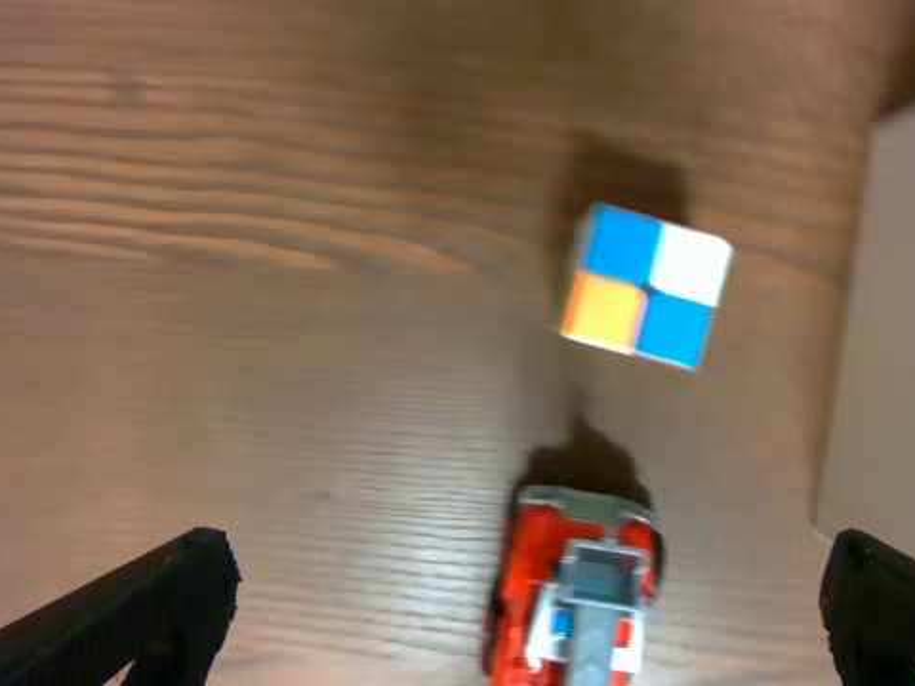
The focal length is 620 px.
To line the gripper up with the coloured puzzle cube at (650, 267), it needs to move 49 millimeters right.
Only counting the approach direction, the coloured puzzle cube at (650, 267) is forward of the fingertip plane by 145 millimeters.
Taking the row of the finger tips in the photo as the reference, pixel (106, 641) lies below it.
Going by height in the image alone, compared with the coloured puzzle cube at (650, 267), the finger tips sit lower.
